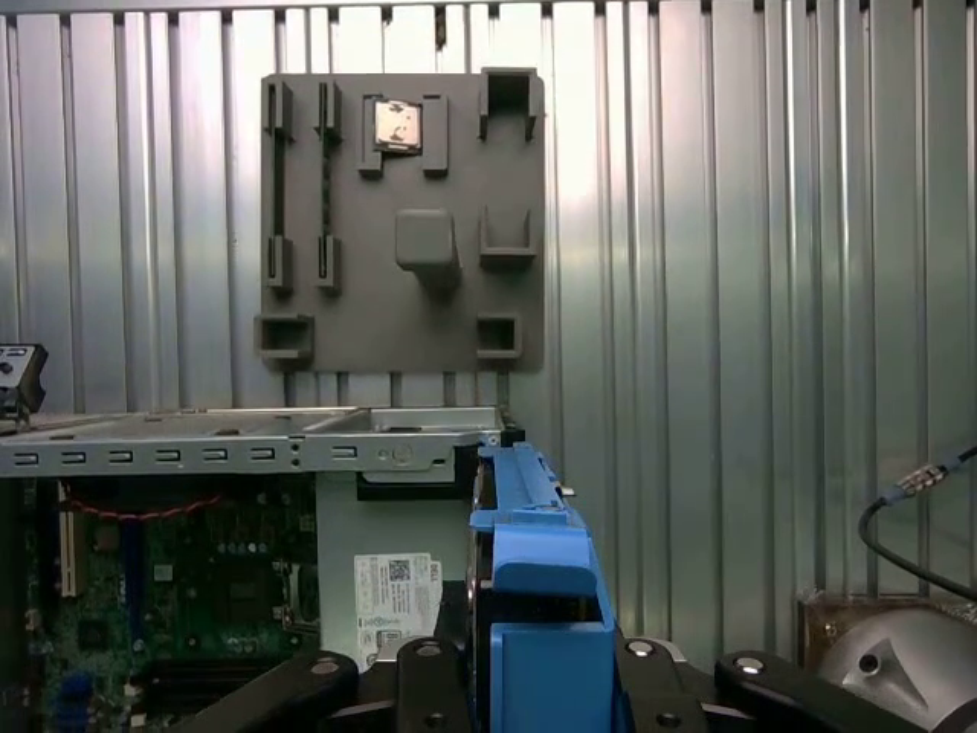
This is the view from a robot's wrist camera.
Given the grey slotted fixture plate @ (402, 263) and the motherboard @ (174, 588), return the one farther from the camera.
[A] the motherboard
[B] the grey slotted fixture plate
A
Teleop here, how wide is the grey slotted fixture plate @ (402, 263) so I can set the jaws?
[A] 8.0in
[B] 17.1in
A
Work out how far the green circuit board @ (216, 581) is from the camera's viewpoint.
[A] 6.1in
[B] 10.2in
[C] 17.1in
C
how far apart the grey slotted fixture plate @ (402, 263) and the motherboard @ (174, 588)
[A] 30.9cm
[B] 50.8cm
A
